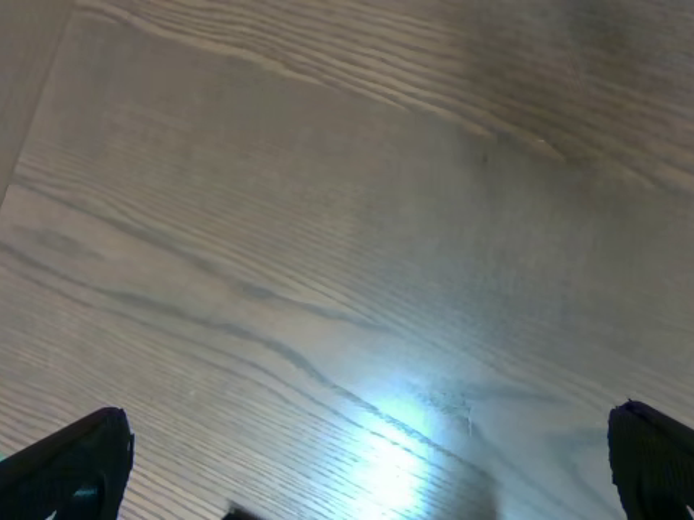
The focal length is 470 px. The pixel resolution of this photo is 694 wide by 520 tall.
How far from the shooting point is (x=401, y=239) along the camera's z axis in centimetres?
40.4

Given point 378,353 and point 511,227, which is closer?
point 511,227

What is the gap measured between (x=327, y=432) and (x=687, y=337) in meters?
0.303

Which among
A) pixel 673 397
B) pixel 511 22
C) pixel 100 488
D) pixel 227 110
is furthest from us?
pixel 227 110

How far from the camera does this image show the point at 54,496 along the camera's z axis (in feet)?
0.258

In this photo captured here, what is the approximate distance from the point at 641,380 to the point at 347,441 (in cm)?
24.4

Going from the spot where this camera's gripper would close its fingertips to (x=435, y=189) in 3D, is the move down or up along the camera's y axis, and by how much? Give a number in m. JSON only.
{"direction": "up", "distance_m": 0.094}

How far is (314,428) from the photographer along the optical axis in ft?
1.363

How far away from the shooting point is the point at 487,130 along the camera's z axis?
0.389 meters

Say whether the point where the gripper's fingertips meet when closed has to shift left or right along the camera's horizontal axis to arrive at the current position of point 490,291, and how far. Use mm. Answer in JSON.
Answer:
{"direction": "right", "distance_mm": 113}

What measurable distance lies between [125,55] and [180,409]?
354 millimetres

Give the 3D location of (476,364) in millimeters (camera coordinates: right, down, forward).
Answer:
(107, 87, 381)

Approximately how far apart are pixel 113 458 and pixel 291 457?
13.91 inches

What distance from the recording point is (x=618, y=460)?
8.7cm

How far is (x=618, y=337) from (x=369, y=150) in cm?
25.7

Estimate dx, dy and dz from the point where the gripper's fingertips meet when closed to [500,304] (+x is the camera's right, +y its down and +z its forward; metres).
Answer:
(0.120, 0.002, 0.284)

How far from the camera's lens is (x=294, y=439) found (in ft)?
1.377

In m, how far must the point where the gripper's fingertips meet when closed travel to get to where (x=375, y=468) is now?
0.338

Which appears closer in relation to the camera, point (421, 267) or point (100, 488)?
point (100, 488)

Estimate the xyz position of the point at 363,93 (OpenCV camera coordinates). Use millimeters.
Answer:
(16, -149, 420)

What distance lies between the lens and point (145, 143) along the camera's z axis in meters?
0.477

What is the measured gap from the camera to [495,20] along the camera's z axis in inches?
15.44

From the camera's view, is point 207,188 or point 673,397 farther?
point 207,188

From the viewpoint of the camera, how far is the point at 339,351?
0.413 meters

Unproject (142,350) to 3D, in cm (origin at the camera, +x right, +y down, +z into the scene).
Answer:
(-19.5, 8.7, 46.5)

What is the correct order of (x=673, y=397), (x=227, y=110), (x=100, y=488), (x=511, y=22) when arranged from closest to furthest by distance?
(x=100, y=488), (x=673, y=397), (x=511, y=22), (x=227, y=110)

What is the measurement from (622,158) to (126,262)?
45.8 centimetres
